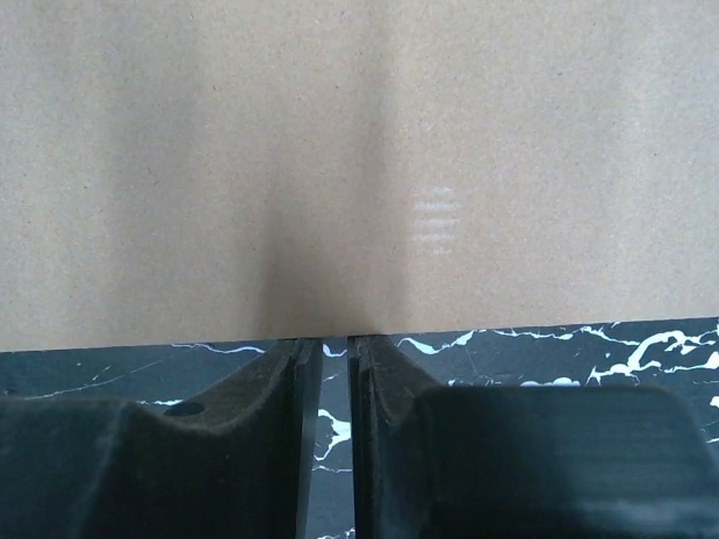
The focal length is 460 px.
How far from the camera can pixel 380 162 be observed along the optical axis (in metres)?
0.152

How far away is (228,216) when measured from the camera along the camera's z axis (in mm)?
152

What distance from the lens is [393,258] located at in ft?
0.517

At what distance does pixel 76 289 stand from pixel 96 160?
44 mm

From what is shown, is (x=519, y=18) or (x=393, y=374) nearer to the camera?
(x=393, y=374)

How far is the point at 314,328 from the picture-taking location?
15.9 cm

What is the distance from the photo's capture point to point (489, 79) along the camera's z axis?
0.150 meters

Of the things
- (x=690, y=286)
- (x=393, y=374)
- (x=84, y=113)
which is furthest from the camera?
(x=690, y=286)

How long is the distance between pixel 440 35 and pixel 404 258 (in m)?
0.073

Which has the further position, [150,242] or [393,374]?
[150,242]

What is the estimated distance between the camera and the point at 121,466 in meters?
0.033

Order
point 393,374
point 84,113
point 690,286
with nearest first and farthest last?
point 393,374 < point 84,113 < point 690,286

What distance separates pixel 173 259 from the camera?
0.154 m

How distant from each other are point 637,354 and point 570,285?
0.215 feet

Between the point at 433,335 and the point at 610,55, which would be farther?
the point at 433,335

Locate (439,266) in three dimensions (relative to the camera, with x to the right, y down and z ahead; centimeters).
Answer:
(2.8, -0.1, 15.9)

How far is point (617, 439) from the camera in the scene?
0.110ft

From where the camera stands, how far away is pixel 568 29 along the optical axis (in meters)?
0.150

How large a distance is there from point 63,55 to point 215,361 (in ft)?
0.379

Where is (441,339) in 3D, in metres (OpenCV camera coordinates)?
(0.034, 0.029, 0.187)

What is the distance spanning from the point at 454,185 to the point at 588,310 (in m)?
0.068

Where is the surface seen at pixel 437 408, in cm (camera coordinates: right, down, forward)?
(0.6, 1.1, 3.5)

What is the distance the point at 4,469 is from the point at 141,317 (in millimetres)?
136
